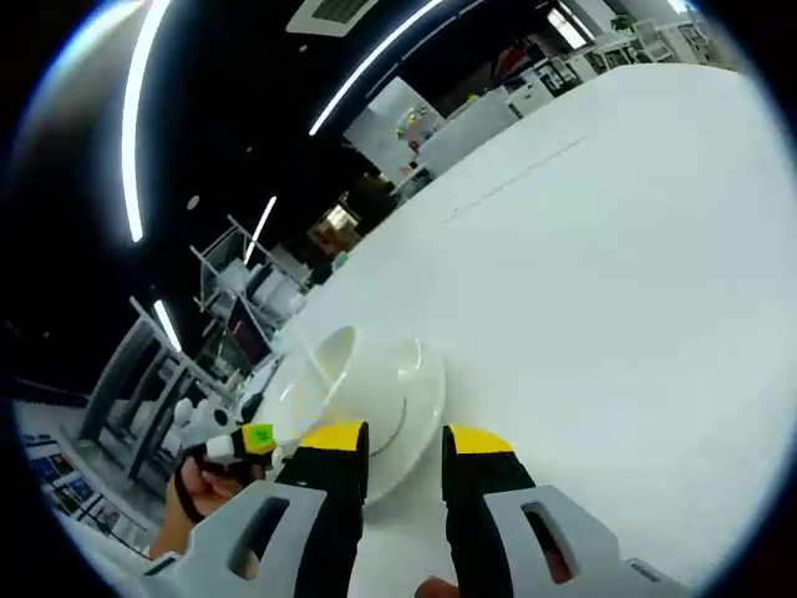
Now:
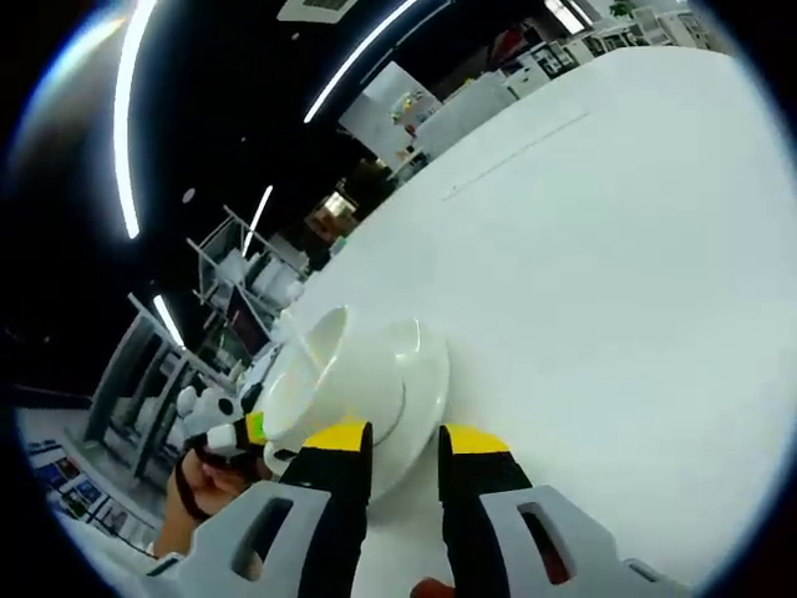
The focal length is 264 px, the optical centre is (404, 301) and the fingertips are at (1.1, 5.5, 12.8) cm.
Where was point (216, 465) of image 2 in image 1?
[215, 472]
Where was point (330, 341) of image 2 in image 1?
[340, 358]
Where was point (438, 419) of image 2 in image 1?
[435, 430]
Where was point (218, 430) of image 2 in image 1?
[217, 441]
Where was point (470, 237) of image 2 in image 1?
[471, 259]
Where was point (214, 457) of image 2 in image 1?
[214, 465]
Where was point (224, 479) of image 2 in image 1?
[223, 485]
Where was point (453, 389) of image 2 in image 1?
[450, 404]
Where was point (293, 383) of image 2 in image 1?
[301, 395]
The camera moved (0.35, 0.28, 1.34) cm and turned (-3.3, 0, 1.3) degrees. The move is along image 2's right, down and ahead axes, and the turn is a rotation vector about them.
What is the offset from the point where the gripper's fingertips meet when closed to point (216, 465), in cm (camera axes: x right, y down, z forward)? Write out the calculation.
In image 1: (215, 472)
Lens distortion: too large to triangulate
Estimated depth ≈ 16.4 cm
Right of the camera ≈ -17.9 cm
Down from the camera ≈ 15.5 cm
From the fingertips = (right, down, depth) - fingertips = (-17.9, 15.5, 16.4) - (1.1, 5.5, 12.8) = (-19.0, 10.0, 3.6) cm
Would the fingertips close on that exact spot? no
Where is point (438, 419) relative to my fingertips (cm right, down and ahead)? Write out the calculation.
In image 1: (435, 430)
Lens distortion: too large to triangulate
Estimated depth ≈ 11.9 cm
Right of the camera ≈ 1.7 cm
Down from the camera ≈ 5.8 cm
From the fingertips = (right, down, depth) - fingertips = (1.7, 5.8, 11.9) - (1.1, 5.5, 12.8) = (0.6, 0.3, -0.9) cm
Would the fingertips close on that exact spot? yes
